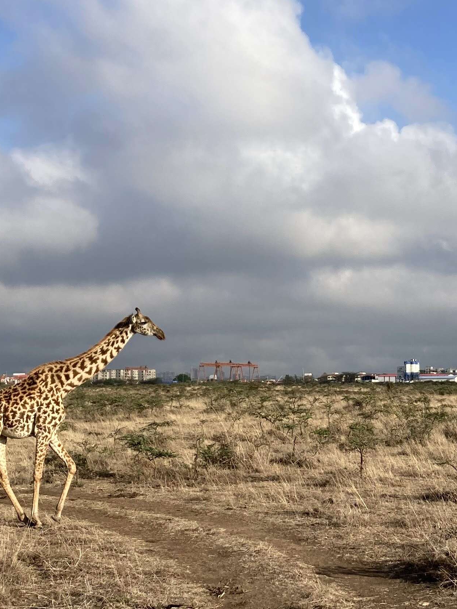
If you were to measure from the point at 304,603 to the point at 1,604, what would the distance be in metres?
3.25

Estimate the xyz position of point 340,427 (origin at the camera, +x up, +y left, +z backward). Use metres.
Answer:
(-4.11, -3.71, -30.27)

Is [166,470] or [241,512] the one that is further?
[166,470]

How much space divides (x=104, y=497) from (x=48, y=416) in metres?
3.38

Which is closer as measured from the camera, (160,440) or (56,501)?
(56,501)

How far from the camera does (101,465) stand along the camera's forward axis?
2306 cm

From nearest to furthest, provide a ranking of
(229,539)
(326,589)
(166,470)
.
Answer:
(326,589) < (229,539) < (166,470)

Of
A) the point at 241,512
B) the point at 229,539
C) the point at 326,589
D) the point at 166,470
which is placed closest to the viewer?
the point at 326,589

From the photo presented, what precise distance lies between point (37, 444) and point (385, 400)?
33.4 m

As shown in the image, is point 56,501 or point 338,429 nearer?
point 56,501

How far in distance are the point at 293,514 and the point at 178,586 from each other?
5.35m

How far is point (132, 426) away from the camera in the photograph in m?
36.3

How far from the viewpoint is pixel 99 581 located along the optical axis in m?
11.2

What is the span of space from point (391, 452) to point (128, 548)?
41.0 feet

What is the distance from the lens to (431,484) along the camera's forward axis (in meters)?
18.3

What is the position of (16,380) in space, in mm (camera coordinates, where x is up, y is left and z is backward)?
(-1436, 3887, -17742)

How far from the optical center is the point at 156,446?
78.9ft

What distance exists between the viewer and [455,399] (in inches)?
2016

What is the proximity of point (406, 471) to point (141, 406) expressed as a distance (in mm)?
25672

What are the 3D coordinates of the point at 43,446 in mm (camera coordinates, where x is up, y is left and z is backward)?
(-2429, 3081, -16104)

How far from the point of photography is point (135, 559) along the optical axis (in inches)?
494

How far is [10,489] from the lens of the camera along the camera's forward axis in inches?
601

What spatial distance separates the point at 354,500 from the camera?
16895 mm
